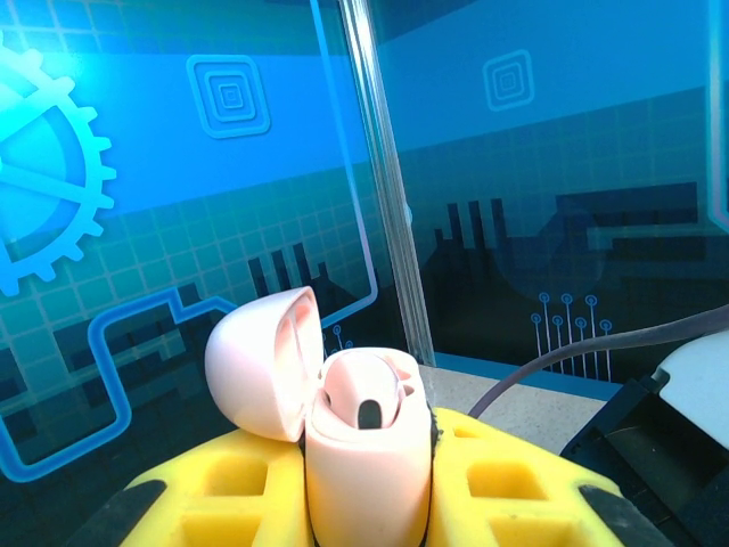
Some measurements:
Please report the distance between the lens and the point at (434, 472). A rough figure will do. About 6 cm
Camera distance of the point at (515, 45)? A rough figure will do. About 64 cm
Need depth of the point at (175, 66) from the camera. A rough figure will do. About 59 cm
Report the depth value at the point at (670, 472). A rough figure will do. About 14 cm
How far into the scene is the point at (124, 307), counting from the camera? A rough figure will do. About 55 cm
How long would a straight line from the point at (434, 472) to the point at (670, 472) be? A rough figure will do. About 12 cm
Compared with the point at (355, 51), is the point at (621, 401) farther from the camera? No
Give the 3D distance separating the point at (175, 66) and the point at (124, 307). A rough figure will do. About 33 cm
